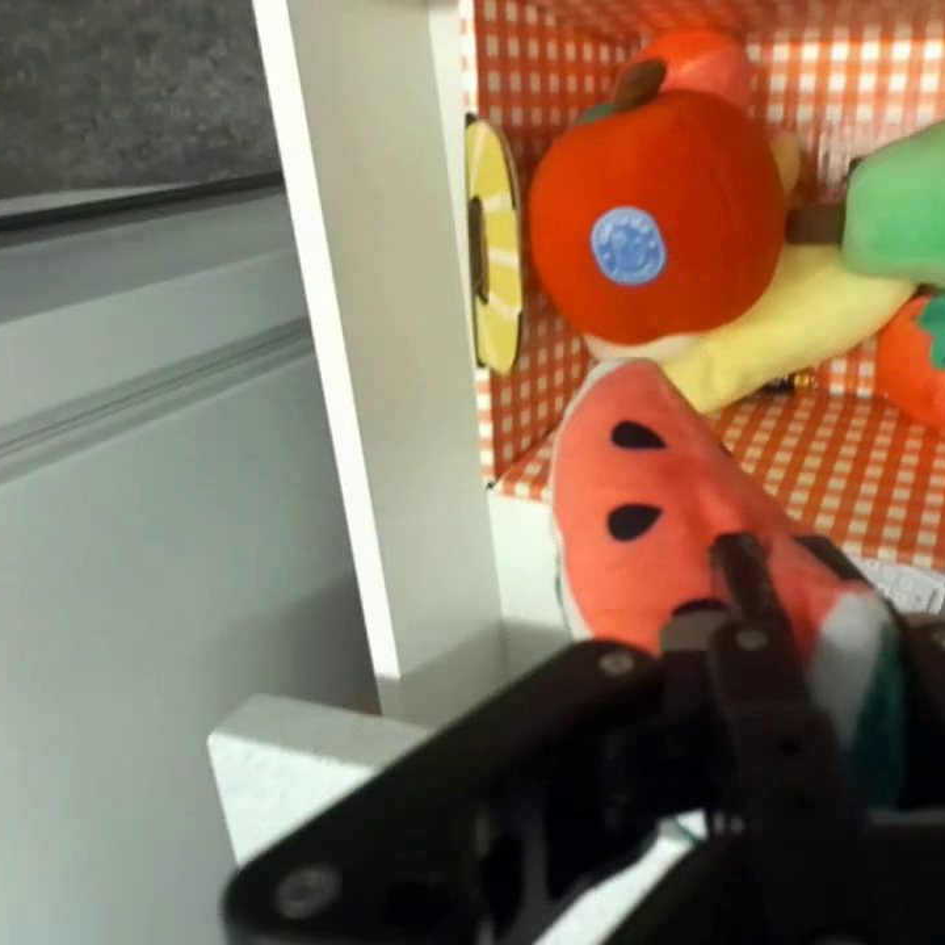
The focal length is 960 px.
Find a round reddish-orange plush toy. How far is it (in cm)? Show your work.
Position in the image: (655, 208)
Endpoints: (563, 315), (753, 122)
Apparent size = sqrt((753 - 563)^2 + (315 - 122)^2) = 271 px
Actual size ≈ 7.7 cm
Depth = focal length * actual size / apparent size = 960 * 7.7 / 271 = 27.3 cm
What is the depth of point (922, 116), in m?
0.336
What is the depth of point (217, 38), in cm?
128.7
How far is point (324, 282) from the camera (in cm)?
35.4
